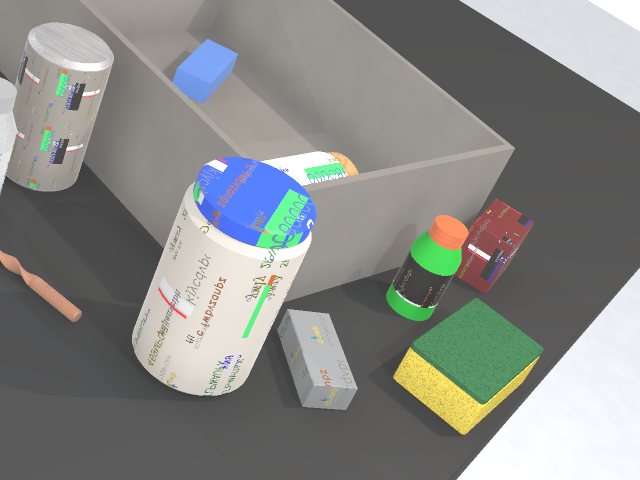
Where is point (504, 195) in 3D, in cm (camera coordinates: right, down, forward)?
(19.9, -4.8, 118.7)

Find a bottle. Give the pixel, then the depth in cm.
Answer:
(428,269), 90.8 cm

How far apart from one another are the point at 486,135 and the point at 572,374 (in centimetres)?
181.2

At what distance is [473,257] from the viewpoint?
1.003 m

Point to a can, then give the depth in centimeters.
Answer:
[56,104], 83.3 centimeters

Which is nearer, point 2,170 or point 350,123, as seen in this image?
point 2,170

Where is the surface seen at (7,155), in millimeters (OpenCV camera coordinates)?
(-228, -62, 804)

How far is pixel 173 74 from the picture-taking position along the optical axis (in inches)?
43.91

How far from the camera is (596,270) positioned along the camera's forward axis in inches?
44.52

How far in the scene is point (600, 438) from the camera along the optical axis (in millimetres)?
2540

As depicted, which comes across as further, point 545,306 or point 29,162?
point 545,306

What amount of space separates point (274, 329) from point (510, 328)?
0.199 meters

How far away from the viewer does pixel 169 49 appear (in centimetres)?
115.5

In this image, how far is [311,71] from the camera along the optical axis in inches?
44.90

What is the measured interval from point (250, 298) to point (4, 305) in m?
0.183

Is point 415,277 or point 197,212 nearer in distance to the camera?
point 197,212

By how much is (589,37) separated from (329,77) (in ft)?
13.024

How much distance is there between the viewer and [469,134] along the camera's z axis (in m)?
1.019

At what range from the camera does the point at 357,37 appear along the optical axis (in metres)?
1.090
